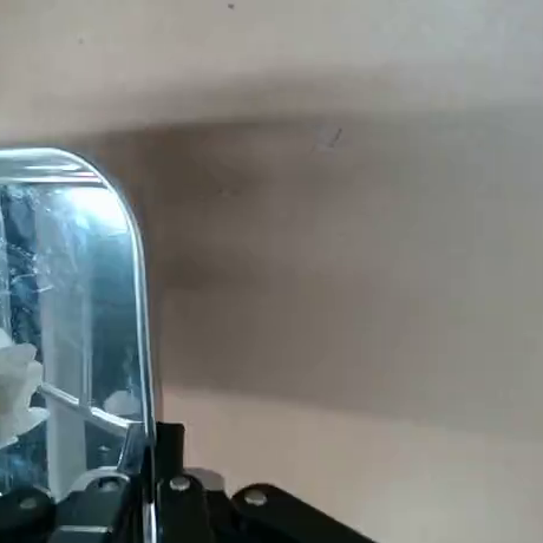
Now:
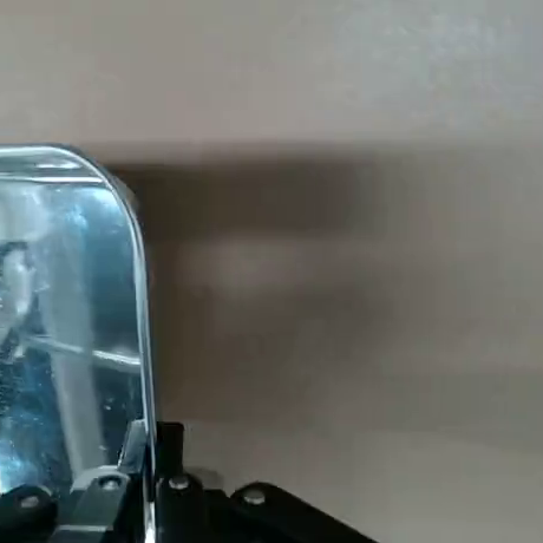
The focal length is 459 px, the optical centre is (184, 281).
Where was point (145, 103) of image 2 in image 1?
[521, 212]
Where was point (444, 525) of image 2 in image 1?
out of view
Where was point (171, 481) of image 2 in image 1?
on the gripper
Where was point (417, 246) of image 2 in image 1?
out of view
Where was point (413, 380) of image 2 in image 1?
out of view
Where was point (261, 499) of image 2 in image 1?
on the gripper
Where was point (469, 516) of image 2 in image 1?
out of view
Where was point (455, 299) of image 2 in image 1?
out of view
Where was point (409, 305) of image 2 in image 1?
out of view
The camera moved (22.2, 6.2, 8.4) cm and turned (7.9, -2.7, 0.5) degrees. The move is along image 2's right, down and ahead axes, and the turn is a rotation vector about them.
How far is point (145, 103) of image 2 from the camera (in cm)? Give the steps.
In image 1: (521, 212)
Lens distortion: small
Corrected for the turn = (521, 212) rotated by (-7.9, 2.7, -0.5) degrees = (551, 271)
Parallax in x = 551 - 145 = 406 px
Pixels from centre = 551 - 184 = 367 px
Depth = (focal length * move right - pixels from centre * move ahead) / parallax = (459 * 22.2 - 367 * 8.4) / 406 = (10189.8 - 3082.8) / 406 = 7107 / 406 = 17.5 cm
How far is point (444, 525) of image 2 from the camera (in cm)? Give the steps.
In image 1: out of view, so can't triangulate
Depth by eye ≈ 18.1 cm
